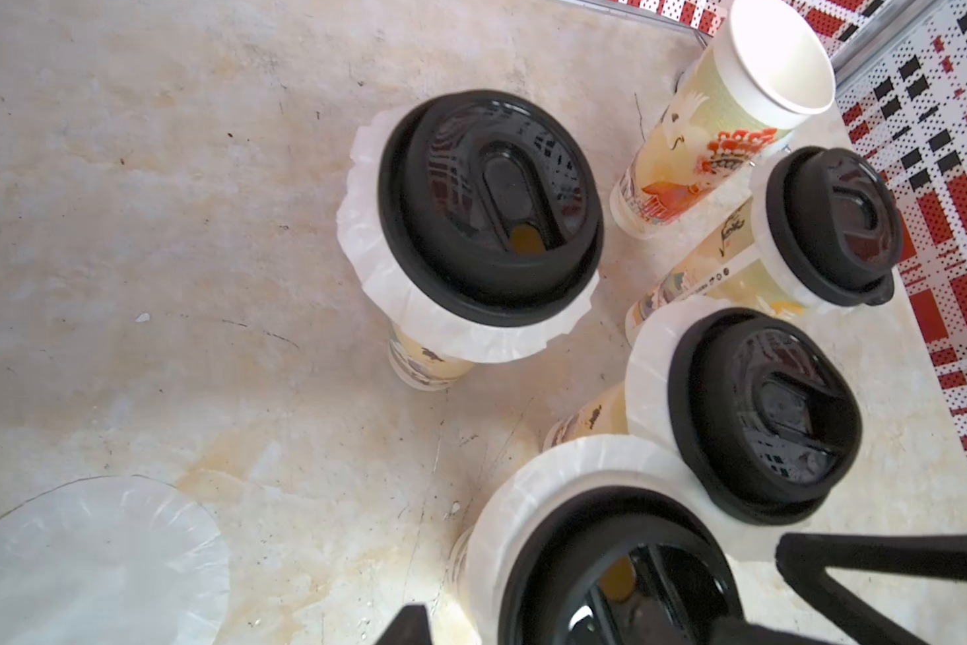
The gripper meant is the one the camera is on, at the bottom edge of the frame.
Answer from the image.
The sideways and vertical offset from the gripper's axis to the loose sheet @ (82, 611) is 22.9 centimeters to the left and 11.7 centimeters down.
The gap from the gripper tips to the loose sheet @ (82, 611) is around 27.2 centimeters.
